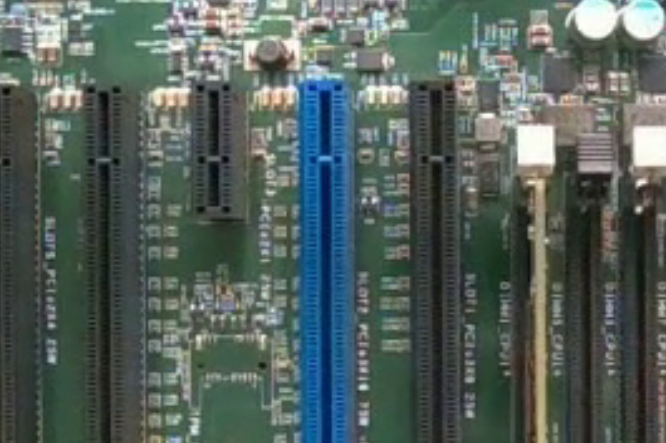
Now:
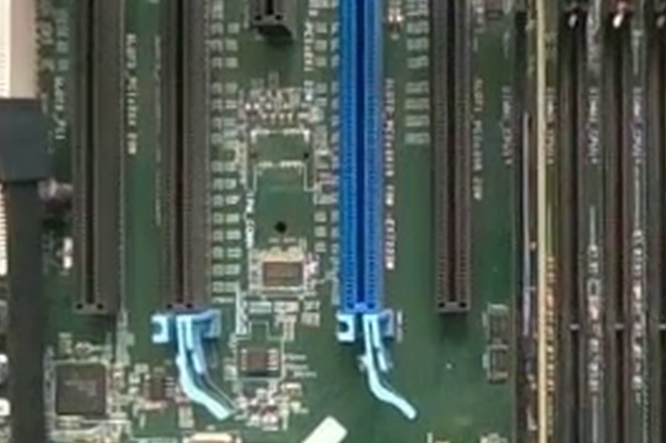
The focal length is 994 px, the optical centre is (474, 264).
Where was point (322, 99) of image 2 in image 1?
[282, 297]
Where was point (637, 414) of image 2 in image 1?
out of view
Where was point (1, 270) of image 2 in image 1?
out of view
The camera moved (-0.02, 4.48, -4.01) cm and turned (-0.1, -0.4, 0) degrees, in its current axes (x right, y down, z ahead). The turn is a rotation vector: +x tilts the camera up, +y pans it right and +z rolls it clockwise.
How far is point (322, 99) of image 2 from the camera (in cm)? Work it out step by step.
Match in image 1: (282, 297)
Lens distortion: small
Without the rotation = (282, 297) rotated by (0.1, 0.4, 0) degrees = (289, 295)
Disparity in y = 295 - 99 = 196 px
Pixels from centre = 295 - 264 = 31 px
Depth = (focal length * move down - pixels from centre * move ahead) / disparity = (994 * 4.48 - 31 * (-4.01)) / 196 = (4453.12 - (-124.31)) / 196 = 4577.43 / 196 = 23.4 cm
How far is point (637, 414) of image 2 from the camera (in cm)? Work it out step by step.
Match in image 1: out of view, so can't triangulate
Estimated depth: about 22.9 cm
